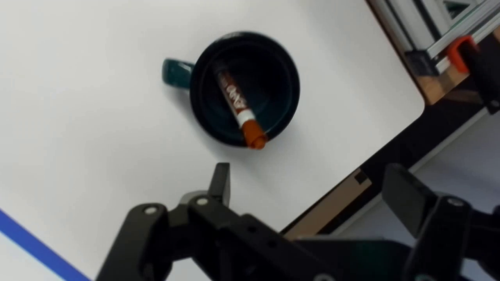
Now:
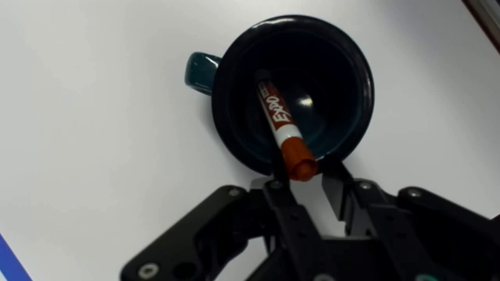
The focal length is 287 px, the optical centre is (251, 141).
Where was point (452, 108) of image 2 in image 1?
[354, 78]
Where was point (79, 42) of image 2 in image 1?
[47, 41]
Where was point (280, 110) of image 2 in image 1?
[238, 98]
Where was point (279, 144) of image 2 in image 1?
[240, 125]
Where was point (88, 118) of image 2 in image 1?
[71, 108]
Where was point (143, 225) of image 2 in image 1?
[135, 188]
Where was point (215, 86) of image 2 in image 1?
[191, 86]
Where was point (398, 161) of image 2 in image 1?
[320, 119]
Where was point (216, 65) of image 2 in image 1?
[189, 71]
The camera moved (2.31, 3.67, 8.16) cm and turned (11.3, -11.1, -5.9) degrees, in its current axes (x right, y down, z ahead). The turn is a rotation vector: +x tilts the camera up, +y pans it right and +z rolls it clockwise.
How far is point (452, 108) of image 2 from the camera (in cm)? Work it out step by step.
In image 1: (354, 78)
Lens distortion: small
With the camera's turn undone = (354, 78) rotated by (-11.3, 11.1, 5.9) degrees = (423, 147)
Parallax in y = 147 - 108 = 39 px
Pixels from centre = 147 - 141 = 6 px
Depth = (focal length * move down - pixels from centre * move ahead) / parallax = (287 * 3.67 - 6 * 8.16) / 39 = (1053.29 - 48.96) / 39 = 1004.33 / 39 = 25.8 cm
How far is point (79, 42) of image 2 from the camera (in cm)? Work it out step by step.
In image 1: (47, 41)
Lens distortion: small
With the camera's turn undone = (47, 41) rotated by (-11.3, 11.1, 5.9) degrees = (135, 93)
Parallax in x = 135 - 79 = 56 px
Pixels from centre = 135 - 251 = -116 px
Depth = (focal length * move right - pixels from centre * move ahead) / parallax = (287 * 2.31 - (-116) * 8.16) / 56 = (662.97 - (-946.56)) / 56 = 1609.53 / 56 = 28.7 cm
